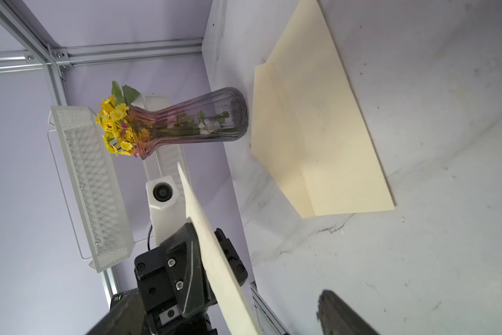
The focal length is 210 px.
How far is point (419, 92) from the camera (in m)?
0.149
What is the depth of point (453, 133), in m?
0.137
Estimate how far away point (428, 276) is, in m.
0.171
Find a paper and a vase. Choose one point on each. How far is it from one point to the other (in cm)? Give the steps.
Paper: at (311, 139), depth: about 26.4 cm
Vase: at (209, 118), depth: about 40.9 cm
Difference across the image: about 15.6 cm
Depth difference = 40.9 - 26.4 = 14.5 cm
Total distance = sqrt(difference across the image^2 + depth difference^2) = sqrt(15.6^2 + 14.5^2) = 21.3 cm
